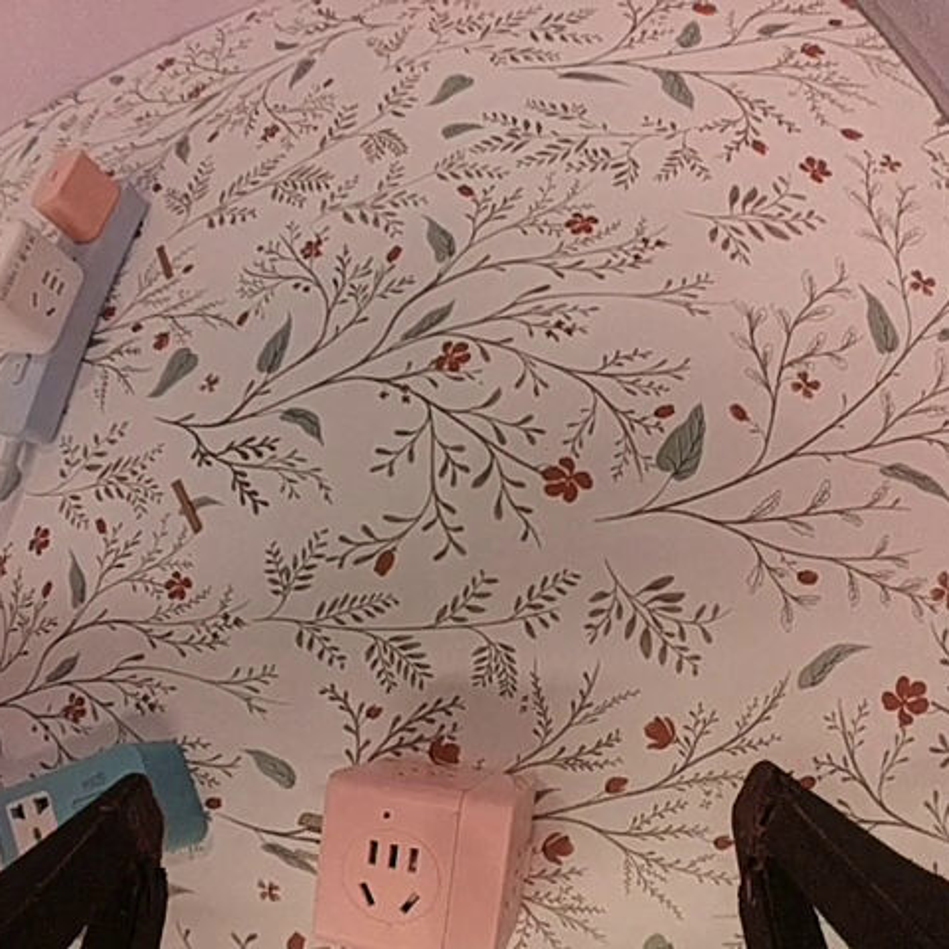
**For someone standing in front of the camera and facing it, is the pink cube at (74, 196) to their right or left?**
Right

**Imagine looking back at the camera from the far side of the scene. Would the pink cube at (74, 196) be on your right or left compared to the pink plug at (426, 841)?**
Right

